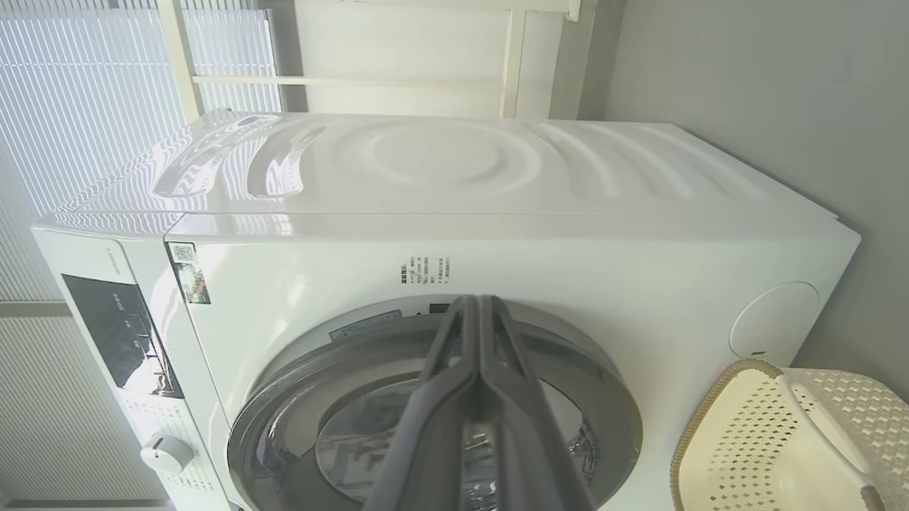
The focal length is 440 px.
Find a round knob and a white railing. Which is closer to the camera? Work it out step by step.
Round knob: pixel (166, 455), depth ≈ 52.1 cm
White railing: pixel (516, 0), depth ≈ 115.3 cm
Comparison: 52.1 < 115.3
Closer: round knob
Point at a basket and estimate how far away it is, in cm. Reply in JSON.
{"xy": [818, 477], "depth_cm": 53.5}
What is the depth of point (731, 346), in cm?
51.2
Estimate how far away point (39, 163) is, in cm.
133.9
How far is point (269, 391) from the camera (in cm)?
42.9
